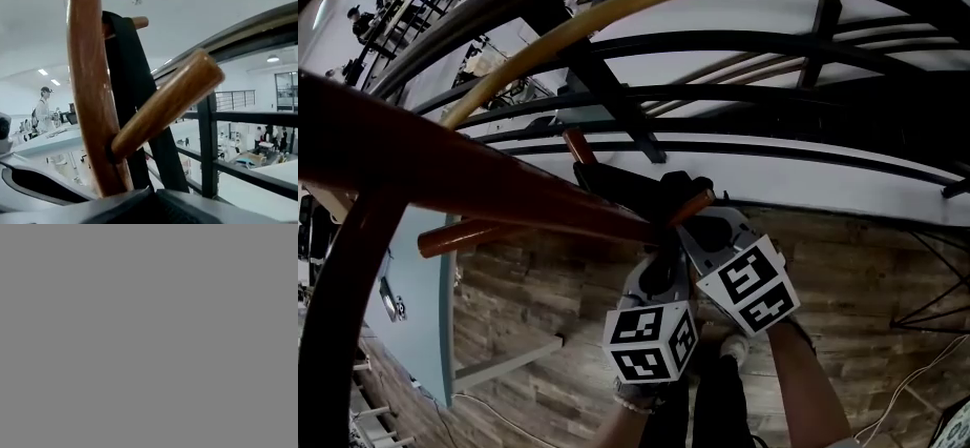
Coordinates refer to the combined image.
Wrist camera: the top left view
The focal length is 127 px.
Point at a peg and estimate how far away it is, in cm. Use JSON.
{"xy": [162, 103], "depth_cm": 5.8}
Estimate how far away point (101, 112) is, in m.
0.090
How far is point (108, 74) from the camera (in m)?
0.092
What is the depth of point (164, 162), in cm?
13.0
